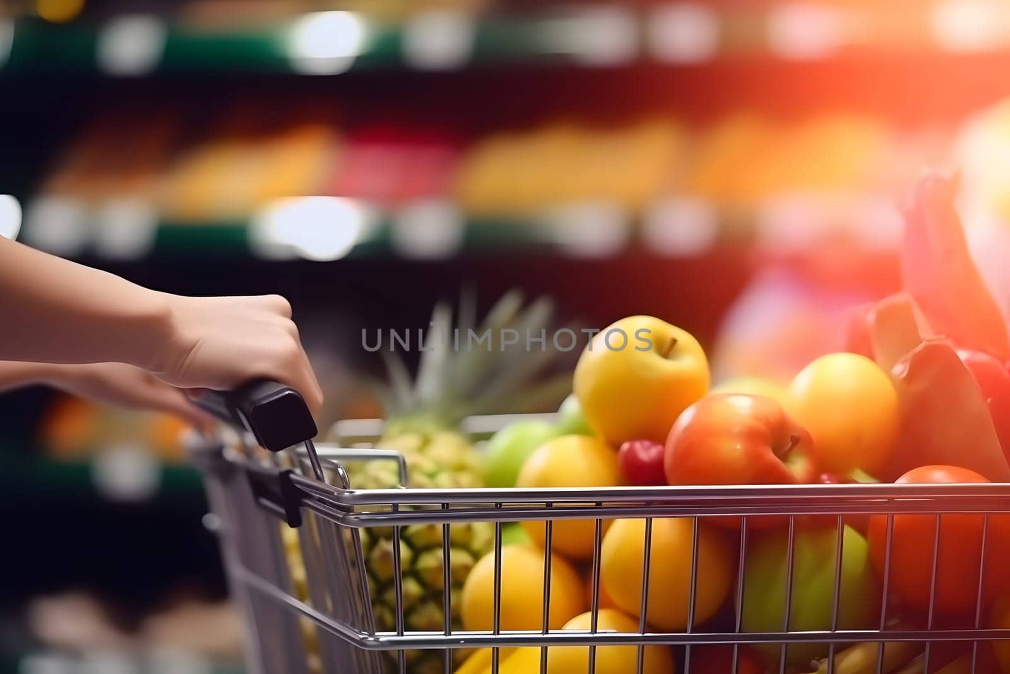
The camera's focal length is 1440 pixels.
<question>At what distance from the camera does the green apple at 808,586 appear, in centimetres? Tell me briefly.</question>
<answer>The camera sees the green apple at 808,586 at a depth of 80.6 centimetres.</answer>
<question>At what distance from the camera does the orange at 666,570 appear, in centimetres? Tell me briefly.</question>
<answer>The camera sees the orange at 666,570 at a depth of 80.2 centimetres.</answer>
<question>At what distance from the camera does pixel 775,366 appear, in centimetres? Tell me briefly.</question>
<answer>The camera sees pixel 775,366 at a depth of 113.1 centimetres.</answer>
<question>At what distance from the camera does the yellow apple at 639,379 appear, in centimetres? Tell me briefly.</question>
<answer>The camera sees the yellow apple at 639,379 at a depth of 88.7 centimetres.</answer>
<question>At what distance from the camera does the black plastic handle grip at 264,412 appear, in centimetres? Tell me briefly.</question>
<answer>The camera sees the black plastic handle grip at 264,412 at a depth of 70.8 centimetres.</answer>
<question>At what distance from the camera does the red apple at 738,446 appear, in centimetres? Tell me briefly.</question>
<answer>The camera sees the red apple at 738,446 at a depth of 80.0 centimetres.</answer>
